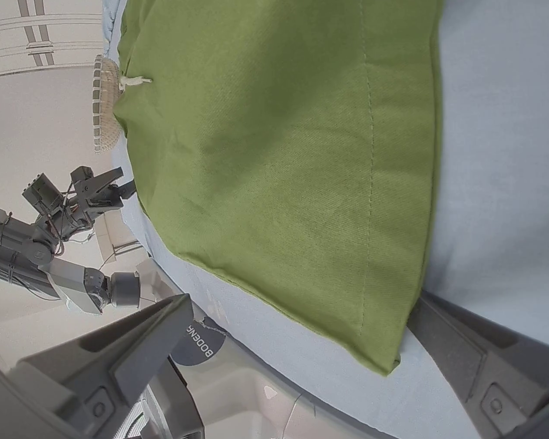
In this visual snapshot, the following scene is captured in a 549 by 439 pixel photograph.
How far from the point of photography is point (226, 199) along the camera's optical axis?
14.5 cm

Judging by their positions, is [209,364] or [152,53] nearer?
[152,53]

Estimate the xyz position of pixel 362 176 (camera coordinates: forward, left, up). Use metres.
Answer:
(0.076, -0.032, 0.015)

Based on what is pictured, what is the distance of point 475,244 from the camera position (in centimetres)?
5.7

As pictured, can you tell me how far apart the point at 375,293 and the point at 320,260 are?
32 mm

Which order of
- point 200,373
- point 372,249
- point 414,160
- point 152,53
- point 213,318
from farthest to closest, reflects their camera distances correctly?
1. point 213,318
2. point 200,373
3. point 152,53
4. point 372,249
5. point 414,160

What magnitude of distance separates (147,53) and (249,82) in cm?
15.6

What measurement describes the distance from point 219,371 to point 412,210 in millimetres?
250

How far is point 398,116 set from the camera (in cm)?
6.0

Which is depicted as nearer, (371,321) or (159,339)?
(159,339)

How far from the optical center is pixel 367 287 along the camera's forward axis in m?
0.09

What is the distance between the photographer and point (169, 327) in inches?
3.06

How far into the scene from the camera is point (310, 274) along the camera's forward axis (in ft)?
0.39

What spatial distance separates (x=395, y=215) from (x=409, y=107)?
36mm

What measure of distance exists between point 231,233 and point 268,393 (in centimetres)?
16.5

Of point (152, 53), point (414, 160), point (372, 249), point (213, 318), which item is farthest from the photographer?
point (213, 318)

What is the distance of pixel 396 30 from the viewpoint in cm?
5.0

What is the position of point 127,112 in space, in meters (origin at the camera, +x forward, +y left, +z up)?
(0.248, 0.199, 0.134)

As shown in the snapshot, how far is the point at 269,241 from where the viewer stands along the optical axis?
13.5 cm

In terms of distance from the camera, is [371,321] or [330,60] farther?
[371,321]

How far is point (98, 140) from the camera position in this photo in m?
0.44

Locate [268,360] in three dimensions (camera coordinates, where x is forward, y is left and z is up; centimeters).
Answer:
(20.0, 0.7, -13.4)

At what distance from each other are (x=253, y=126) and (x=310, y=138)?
0.03 meters
